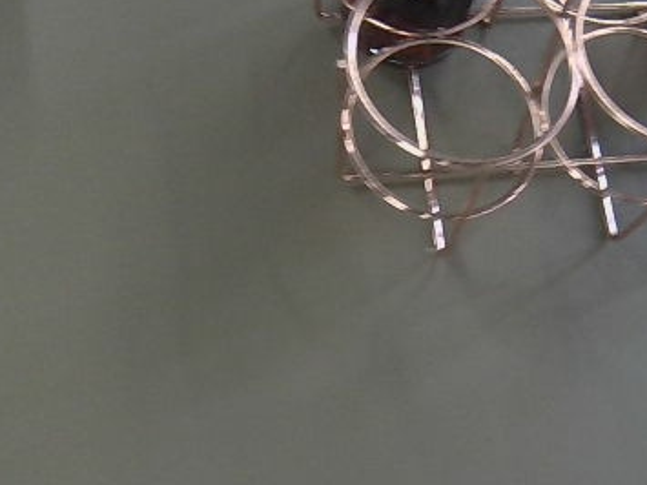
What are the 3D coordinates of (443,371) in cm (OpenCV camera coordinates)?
(5.6, 6.0, 39.0)

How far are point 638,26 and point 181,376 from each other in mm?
300

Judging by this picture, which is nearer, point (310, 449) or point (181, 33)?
point (310, 449)

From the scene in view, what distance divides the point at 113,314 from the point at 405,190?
0.487 ft

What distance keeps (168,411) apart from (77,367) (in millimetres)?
45

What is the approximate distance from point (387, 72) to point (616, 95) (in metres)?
0.121

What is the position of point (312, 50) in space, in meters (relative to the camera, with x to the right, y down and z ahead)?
(-0.005, -0.097, 0.441)

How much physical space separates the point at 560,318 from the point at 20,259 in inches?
9.92

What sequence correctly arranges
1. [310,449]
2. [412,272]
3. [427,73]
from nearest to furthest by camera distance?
1. [310,449]
2. [412,272]
3. [427,73]

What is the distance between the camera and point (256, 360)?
391mm

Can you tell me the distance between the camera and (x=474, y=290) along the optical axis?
40.2cm

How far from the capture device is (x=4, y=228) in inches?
16.10

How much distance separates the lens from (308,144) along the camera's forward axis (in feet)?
1.394

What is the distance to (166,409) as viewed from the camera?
15.09 inches

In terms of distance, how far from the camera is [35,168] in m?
0.418

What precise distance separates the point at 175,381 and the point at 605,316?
0.672 ft

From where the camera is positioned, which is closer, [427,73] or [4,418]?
[4,418]

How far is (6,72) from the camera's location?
1.424 ft

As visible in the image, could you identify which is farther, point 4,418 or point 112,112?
point 112,112

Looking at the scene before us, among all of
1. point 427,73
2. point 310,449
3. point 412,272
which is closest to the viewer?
point 310,449

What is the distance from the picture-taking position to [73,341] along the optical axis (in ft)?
1.288

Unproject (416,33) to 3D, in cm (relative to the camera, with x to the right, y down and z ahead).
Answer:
(4.3, -9.6, 39.4)

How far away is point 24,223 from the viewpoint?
0.410 m
